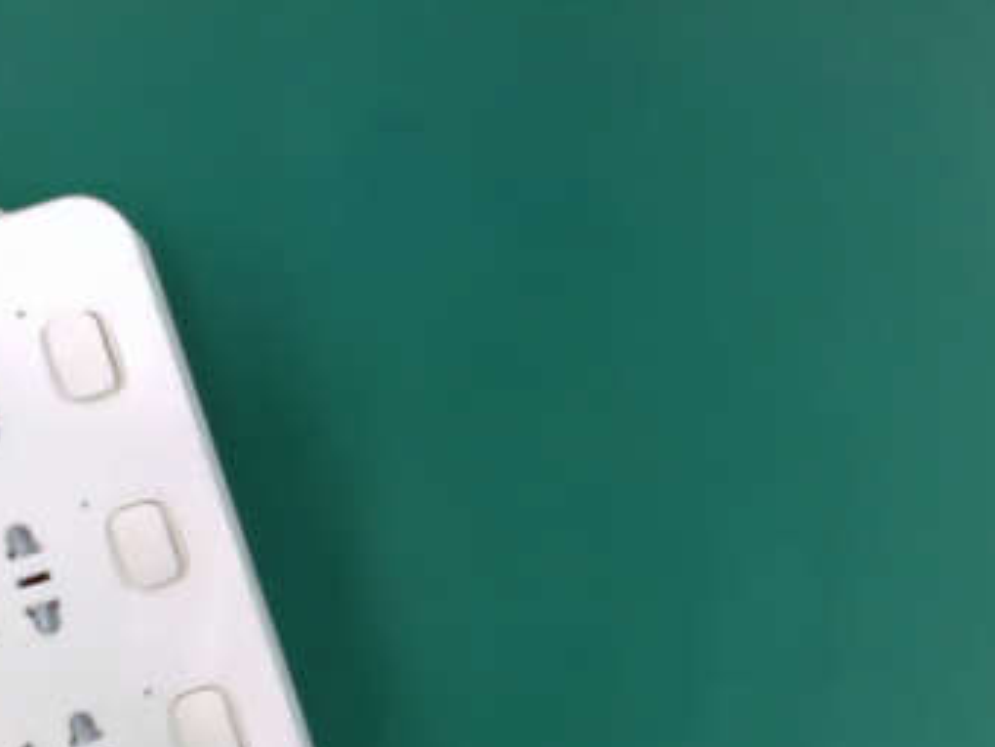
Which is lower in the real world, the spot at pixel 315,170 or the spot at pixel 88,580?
The spot at pixel 315,170.
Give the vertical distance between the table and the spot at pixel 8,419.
Roughly 3.1 cm.
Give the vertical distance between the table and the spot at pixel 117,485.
Roughly 3.0 cm.
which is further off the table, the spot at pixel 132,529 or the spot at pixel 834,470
The spot at pixel 132,529.
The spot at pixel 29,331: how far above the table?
Roughly 3.1 cm.
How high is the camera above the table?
Roughly 31.5 cm.
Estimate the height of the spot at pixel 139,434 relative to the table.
Roughly 3.0 cm.
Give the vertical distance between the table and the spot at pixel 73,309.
Roughly 3.1 cm.
